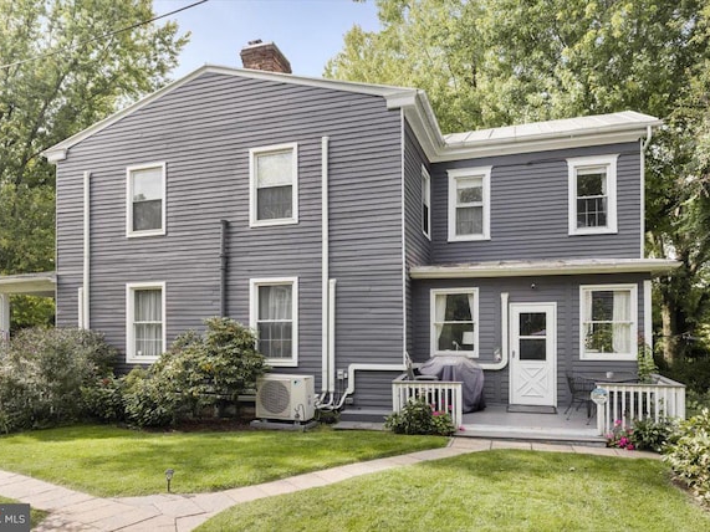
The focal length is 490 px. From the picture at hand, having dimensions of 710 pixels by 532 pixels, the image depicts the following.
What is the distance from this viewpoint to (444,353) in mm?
10234

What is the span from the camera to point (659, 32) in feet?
50.3

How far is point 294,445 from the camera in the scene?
697 cm

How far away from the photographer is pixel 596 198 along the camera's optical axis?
10692mm

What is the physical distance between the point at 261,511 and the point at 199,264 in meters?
6.75

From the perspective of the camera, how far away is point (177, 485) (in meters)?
5.27

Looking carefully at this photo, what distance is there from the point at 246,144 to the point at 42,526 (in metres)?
7.66

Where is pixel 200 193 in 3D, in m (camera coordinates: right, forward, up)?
(-3.33, 10.48, 1.57)

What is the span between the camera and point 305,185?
383 inches

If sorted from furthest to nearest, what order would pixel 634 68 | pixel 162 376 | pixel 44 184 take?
pixel 44 184 > pixel 634 68 > pixel 162 376

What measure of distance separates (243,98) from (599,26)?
42.9 feet

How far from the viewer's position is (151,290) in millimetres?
10918

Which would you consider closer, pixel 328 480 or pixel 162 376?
pixel 328 480

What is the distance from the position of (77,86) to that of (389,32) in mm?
13856

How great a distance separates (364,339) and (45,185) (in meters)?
16.6

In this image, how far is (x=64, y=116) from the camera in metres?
18.4

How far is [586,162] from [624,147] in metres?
0.80

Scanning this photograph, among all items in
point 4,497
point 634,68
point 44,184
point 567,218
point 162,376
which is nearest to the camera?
point 4,497

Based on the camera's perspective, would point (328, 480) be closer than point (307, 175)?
Yes

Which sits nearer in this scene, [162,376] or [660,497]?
[660,497]

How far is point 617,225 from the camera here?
10450 millimetres

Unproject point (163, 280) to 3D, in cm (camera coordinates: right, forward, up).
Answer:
(-420, 1062, -31)

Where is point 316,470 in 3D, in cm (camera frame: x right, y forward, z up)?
(-46, 584, -245)
